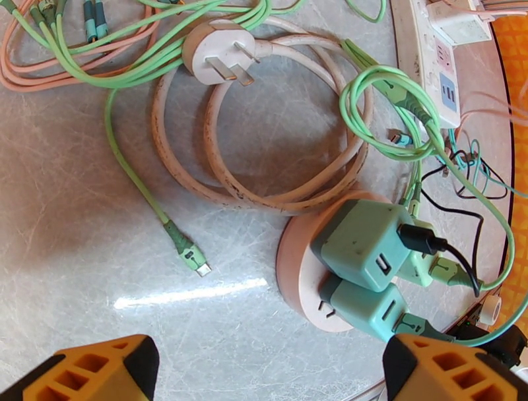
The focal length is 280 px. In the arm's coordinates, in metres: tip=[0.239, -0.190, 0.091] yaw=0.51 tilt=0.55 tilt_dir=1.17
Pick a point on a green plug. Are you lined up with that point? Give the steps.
Green plug: pixel (189, 252)
Where the gripper would land: (210, 273)
Error right in the picture ≈ -0.014 m
Error up in the picture ≈ 0.017 m
Picture right, in the arm's axes = (cos(yaw), sin(yaw)) = (cos(0.51), sin(0.51)) = (0.873, 0.488)
Picture up, in the arm's axes = (-sin(yaw), cos(yaw)) = (-0.488, 0.873)
Move = error right × picture right + error up × picture up = -0.014 × (0.873, 0.488) + 0.017 × (-0.488, 0.873) = (-0.021, 0.008) m
Goal = tip + move = (0.239, -0.190) + (-0.021, 0.008) = (0.218, -0.182) m
Length of the move = √((-0.021)² + 0.008²) = 0.022 m
Lined up (within 0.02 m)? 0.022 ≥ 0.02, so no
